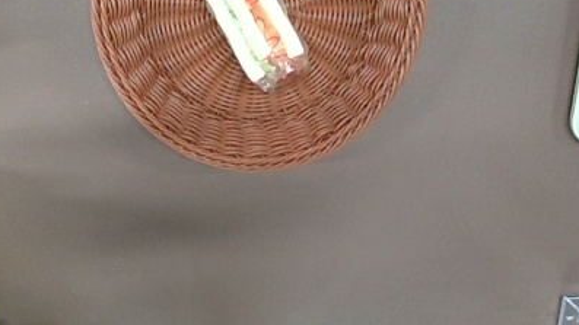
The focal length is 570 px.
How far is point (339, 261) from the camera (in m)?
0.658
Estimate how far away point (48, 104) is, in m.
0.587
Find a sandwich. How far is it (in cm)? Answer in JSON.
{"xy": [247, 0], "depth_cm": 45.9}
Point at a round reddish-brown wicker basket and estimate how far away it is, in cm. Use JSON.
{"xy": [161, 80], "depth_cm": 55.6}
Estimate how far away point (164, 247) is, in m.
0.653
